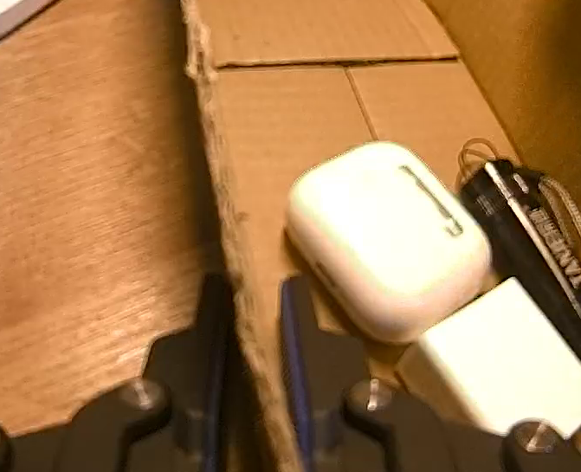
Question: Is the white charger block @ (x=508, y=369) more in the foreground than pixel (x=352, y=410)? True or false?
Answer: False.

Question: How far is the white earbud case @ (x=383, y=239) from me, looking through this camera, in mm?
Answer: Around 129 mm.

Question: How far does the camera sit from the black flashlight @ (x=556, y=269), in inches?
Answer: Around 5.2 in.

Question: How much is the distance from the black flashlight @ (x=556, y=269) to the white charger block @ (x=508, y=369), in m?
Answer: Around 0.036 m.

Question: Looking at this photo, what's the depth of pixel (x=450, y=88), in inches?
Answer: Around 7.7 in.

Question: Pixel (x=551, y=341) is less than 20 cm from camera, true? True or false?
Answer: True.

